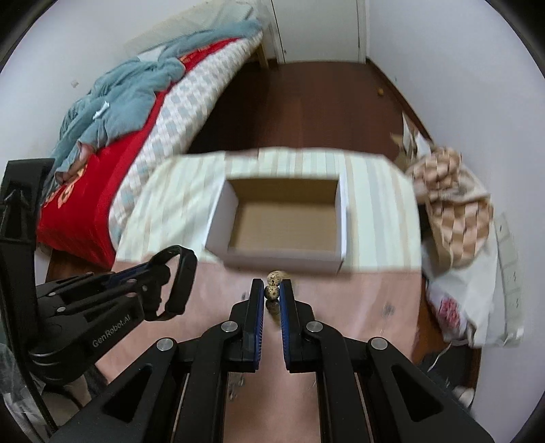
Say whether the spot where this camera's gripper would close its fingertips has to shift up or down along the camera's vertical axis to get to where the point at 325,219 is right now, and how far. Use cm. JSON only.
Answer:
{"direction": "up", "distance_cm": 5.6}

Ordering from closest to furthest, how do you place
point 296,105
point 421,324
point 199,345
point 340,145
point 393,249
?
point 199,345, point 393,249, point 421,324, point 340,145, point 296,105

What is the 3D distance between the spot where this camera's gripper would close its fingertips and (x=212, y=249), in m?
0.168

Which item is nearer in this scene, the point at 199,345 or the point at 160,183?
the point at 199,345

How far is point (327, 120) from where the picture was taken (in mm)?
1104

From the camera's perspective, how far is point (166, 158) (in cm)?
51.1

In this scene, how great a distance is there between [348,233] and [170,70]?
935 millimetres

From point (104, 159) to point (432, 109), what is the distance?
1.505 meters

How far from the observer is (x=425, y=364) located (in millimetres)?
471

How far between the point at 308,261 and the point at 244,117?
1.287 m

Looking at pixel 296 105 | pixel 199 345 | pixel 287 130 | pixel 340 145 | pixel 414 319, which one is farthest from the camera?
pixel 296 105

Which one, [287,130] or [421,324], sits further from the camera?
[287,130]

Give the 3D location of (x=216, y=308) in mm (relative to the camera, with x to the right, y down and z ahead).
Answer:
(-82, 117, 297)

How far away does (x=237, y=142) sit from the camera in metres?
1.131

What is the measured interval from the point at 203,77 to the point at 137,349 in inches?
38.21

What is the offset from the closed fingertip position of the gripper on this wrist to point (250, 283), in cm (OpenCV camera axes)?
(-3.2, 4.0, 17.7)

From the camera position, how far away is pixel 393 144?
951 mm

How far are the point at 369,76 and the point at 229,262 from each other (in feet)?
6.540

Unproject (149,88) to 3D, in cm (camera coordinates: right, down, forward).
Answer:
(-45.6, -53.8, 55.2)

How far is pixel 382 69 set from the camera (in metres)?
1.237

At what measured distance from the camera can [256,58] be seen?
1621mm

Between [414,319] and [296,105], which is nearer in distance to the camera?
[414,319]

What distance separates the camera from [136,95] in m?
0.526

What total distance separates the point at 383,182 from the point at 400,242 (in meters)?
0.112

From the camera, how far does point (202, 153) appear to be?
1.138 metres

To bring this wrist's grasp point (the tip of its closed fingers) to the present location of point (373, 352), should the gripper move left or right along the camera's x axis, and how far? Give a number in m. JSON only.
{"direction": "right", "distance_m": 0.034}

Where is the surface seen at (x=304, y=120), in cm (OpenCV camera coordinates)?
(20.4, -67.2, 113.3)
